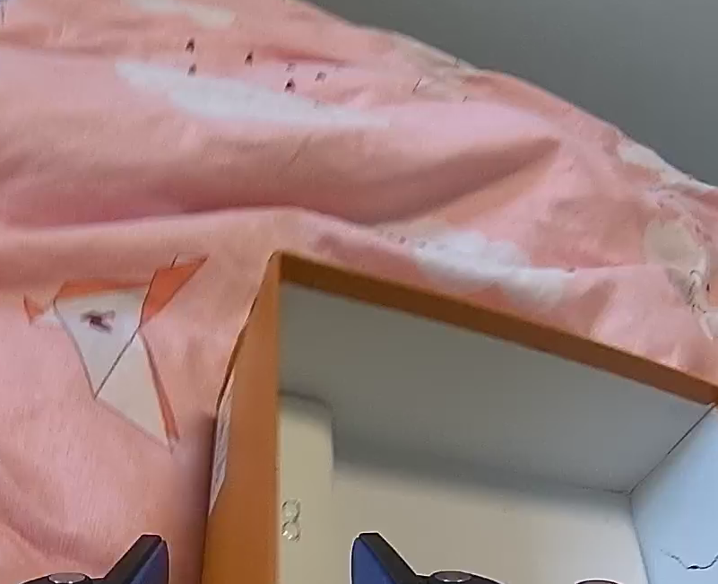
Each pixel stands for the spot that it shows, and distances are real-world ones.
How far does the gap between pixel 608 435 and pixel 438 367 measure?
0.12m

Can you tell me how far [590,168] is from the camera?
22.21 inches

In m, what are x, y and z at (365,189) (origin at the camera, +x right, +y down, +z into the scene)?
(0.005, -0.068, 0.450)

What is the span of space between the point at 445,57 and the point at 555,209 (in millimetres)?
424

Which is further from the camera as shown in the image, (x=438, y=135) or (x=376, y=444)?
(x=438, y=135)

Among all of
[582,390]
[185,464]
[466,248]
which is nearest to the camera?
[185,464]

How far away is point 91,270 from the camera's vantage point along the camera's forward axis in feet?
1.07

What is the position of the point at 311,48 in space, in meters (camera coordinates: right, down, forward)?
(-0.043, -0.256, 0.677)

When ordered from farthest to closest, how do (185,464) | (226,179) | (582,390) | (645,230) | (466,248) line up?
(645,230), (466,248), (226,179), (582,390), (185,464)

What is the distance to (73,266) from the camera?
12.57 inches

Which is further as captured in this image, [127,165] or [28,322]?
[127,165]

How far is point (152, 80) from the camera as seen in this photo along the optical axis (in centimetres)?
42.7

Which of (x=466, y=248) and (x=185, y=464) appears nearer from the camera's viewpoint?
(x=185, y=464)

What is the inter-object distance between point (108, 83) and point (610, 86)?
5.192 ft

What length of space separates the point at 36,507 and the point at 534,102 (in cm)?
87.5

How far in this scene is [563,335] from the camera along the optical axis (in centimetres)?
30.7

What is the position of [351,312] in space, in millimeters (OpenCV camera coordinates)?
(-3, 9, 282)

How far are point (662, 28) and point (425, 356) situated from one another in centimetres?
167.7

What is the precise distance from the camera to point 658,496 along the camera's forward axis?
0.38 metres

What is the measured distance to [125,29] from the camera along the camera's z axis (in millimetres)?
559

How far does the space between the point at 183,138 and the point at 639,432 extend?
0.31 m

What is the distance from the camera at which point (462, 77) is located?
33.52 inches

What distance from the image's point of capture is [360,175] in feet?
1.46
